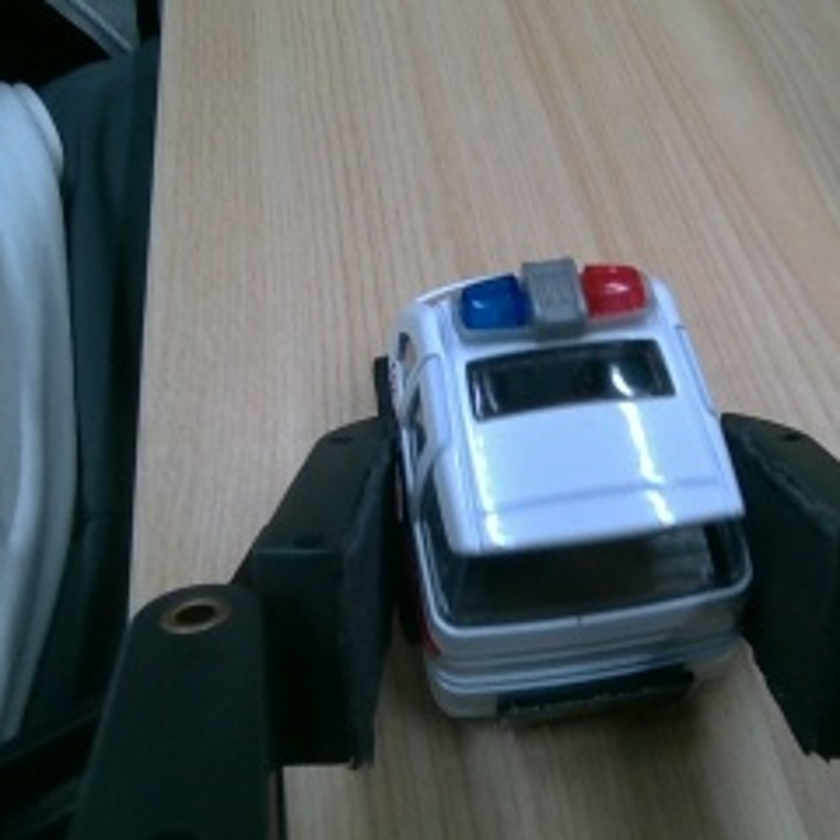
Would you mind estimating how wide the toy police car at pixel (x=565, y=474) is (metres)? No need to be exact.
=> Approx. 0.03 metres
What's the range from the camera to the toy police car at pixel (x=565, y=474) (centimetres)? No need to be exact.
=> Approx. 7 centimetres
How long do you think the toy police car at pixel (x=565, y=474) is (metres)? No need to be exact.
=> Approx. 0.05 metres
